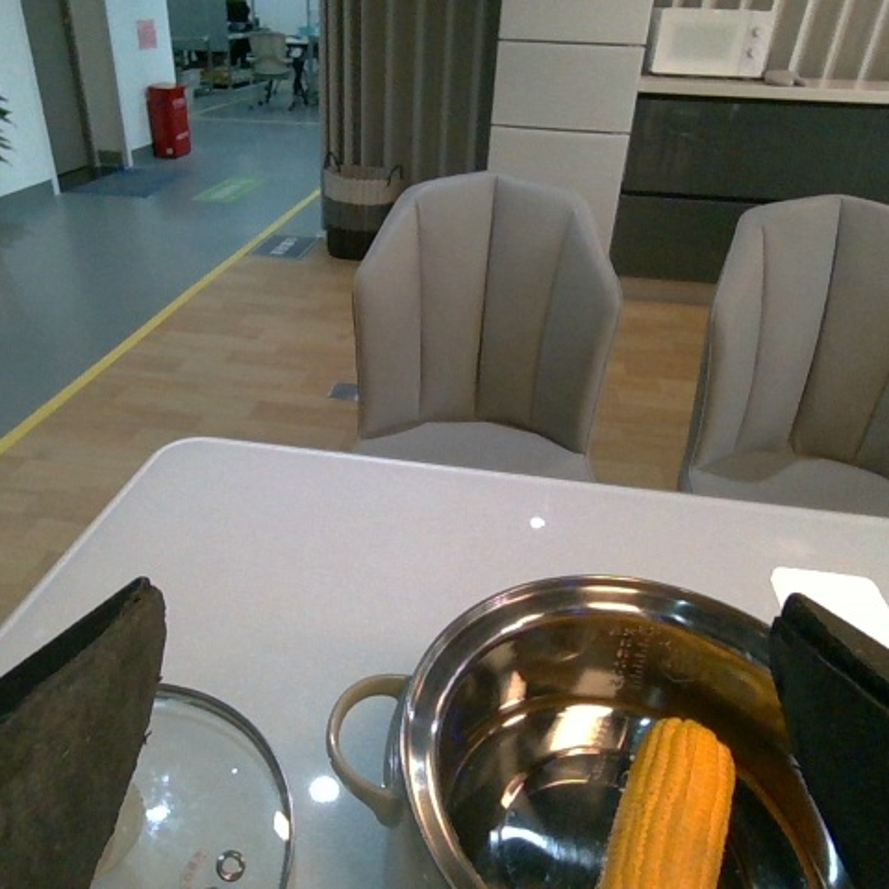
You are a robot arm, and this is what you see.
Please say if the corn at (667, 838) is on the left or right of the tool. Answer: Pretty sure it's right.
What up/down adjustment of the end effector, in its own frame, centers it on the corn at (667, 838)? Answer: Go 22.7 cm down.
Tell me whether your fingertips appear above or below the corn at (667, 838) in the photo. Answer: The fingertips appear above the corn at (667, 838) in the photo.
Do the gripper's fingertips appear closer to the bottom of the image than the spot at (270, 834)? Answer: No.
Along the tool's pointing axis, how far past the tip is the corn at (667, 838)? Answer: Looks like 11.1 cm.
